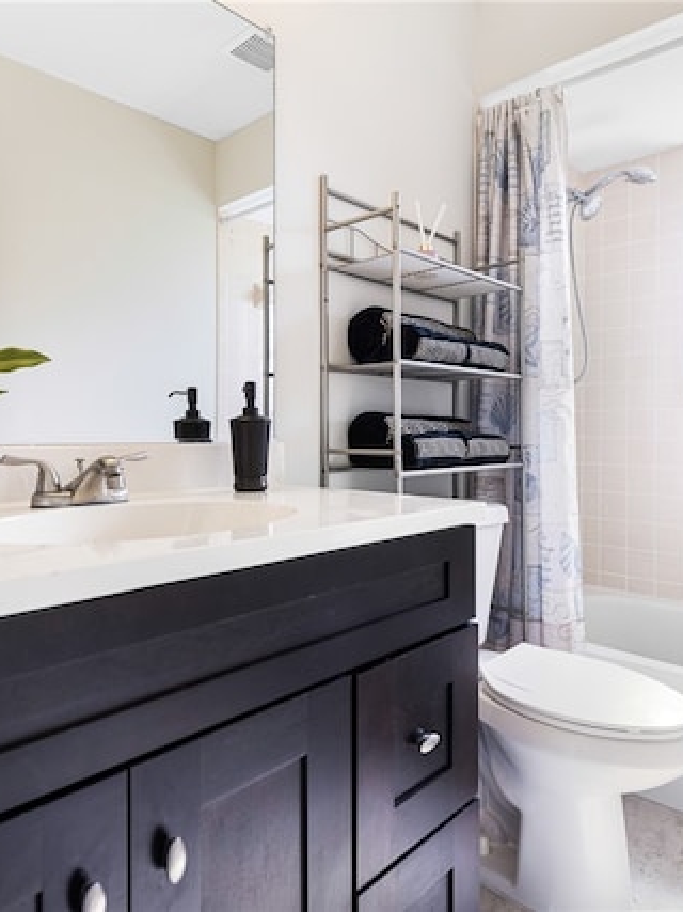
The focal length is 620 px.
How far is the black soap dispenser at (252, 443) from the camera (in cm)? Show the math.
Edge pixels: (249, 381), (249, 492)
Actual span ~ 22.9 cm
Apparent span = 492 - 381 = 111 px
Depth = focal length * actual span / apparent span = 620 * 22.9 / 111 = 127.9 cm
